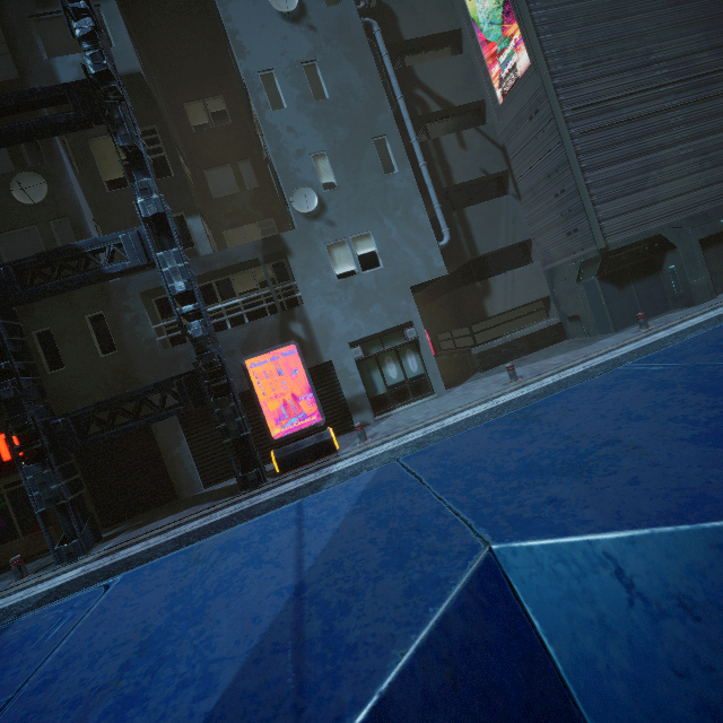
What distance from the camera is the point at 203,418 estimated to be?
1148 centimetres

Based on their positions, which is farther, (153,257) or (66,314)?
(66,314)

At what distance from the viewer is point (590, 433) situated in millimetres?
1323

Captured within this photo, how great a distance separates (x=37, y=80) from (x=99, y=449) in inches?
442

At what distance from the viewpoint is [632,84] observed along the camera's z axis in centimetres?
1254

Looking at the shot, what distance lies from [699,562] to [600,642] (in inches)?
10.1

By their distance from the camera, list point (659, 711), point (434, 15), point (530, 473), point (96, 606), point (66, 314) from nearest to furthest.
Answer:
1. point (659, 711)
2. point (530, 473)
3. point (96, 606)
4. point (66, 314)
5. point (434, 15)

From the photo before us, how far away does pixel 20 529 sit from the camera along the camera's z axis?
10.8 meters

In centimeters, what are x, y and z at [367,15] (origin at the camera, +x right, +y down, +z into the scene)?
(24, -1356, 1416)

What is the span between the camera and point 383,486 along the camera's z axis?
59.4 inches

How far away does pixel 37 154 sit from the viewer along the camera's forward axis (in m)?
10.9

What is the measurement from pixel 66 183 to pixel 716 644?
15203 millimetres

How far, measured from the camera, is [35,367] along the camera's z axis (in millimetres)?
9500

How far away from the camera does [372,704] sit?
0.61 m

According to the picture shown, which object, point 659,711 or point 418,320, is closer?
point 659,711

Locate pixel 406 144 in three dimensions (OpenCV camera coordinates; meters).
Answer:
(2.00, -9.76, 16.22)

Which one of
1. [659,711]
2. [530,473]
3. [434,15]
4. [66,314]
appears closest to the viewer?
[659,711]

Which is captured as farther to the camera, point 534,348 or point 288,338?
point 534,348

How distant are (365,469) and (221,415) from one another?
162 inches

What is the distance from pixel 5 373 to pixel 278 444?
725cm

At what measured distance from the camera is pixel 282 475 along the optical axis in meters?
9.87

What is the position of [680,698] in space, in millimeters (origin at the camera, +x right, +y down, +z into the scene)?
(591, 624, 669)

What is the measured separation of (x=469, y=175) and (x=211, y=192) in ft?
36.4
